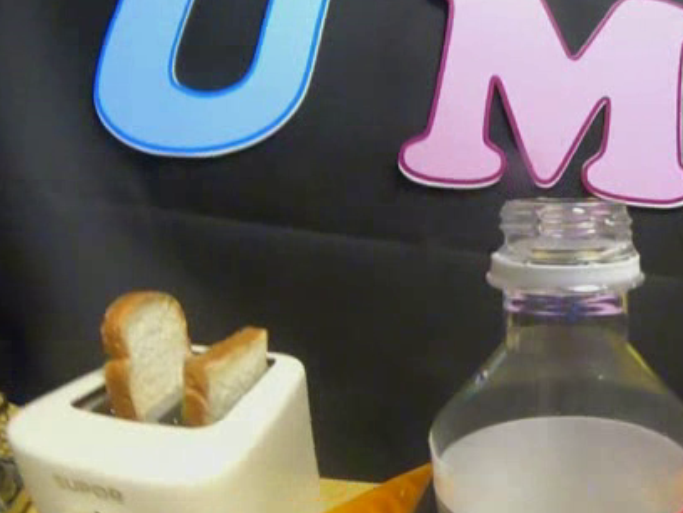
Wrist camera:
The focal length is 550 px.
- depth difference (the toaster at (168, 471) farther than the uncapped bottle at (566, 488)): 10.1 centimetres
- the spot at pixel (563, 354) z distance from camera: 10.1 centimetres
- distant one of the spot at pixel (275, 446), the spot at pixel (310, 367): the spot at pixel (310, 367)
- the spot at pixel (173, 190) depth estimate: 55.1 centimetres
